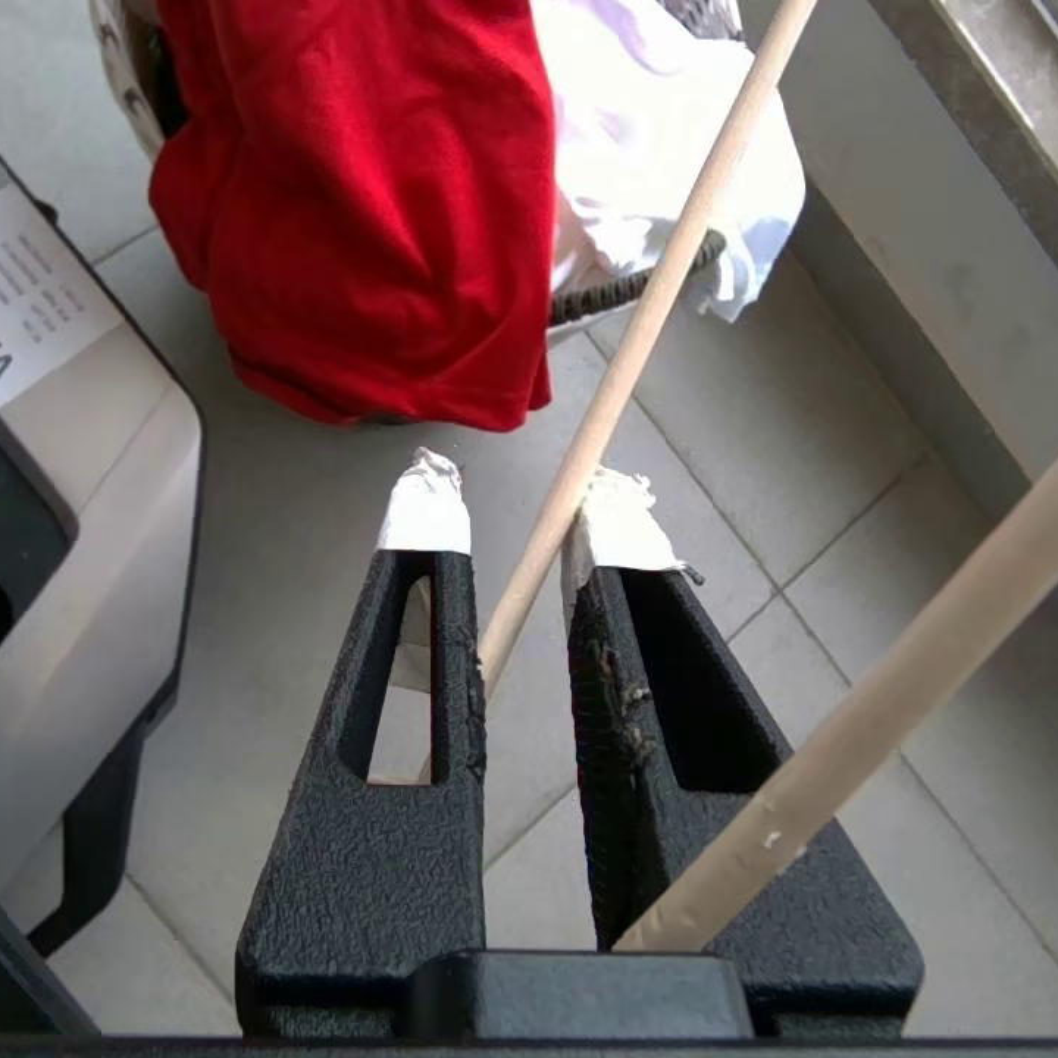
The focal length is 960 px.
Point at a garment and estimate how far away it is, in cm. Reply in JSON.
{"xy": [354, 166], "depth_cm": 43.3}
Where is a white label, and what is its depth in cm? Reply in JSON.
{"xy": [2, 299], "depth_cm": 52.7}
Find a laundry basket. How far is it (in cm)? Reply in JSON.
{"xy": [140, 71], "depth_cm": 49.3}
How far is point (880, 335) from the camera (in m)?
0.897
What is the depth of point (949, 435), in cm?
90.5
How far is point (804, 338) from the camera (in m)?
0.910
